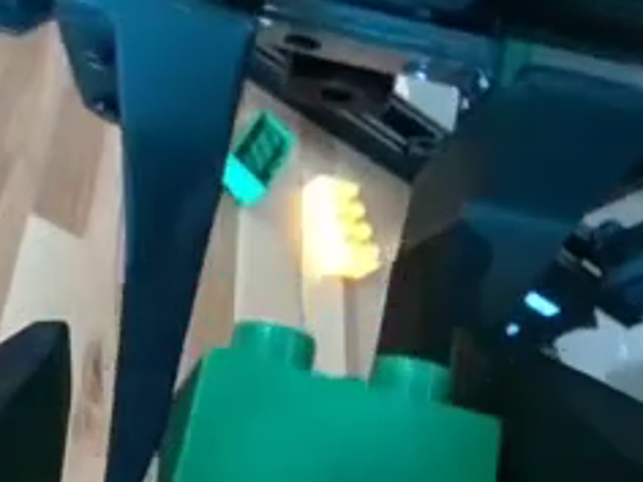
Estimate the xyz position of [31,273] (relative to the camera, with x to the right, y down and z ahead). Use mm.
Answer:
(-142, 16, 418)

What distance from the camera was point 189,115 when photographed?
0.444ft

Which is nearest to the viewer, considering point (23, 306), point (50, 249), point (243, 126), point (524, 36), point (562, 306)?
point (524, 36)

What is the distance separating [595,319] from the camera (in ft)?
2.88

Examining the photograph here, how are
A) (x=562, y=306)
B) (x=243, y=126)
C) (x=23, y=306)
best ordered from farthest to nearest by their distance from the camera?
(x=562, y=306) > (x=243, y=126) > (x=23, y=306)

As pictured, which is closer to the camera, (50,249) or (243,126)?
(50,249)

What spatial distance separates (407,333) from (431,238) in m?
0.02

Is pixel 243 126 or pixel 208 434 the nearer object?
pixel 208 434

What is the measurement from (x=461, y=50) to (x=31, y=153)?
0.35 metres

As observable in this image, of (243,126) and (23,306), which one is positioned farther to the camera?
(243,126)

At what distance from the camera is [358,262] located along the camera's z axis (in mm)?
590

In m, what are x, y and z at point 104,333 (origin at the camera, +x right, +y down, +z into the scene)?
(-0.109, 0.047, 0.434)

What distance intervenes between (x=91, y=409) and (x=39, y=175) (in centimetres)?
13.0

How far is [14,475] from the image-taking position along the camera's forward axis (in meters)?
0.08

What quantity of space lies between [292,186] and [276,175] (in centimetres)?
1.5

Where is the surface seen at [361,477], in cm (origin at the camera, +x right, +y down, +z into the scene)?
(0.4, 2.5, 9.7)

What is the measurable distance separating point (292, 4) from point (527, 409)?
8.2 cm

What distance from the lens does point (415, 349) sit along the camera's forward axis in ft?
0.53

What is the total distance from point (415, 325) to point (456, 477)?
0.212 ft

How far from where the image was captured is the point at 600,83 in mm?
157

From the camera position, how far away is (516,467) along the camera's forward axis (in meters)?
0.09

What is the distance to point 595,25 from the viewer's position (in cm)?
15.5

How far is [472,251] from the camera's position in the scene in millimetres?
158
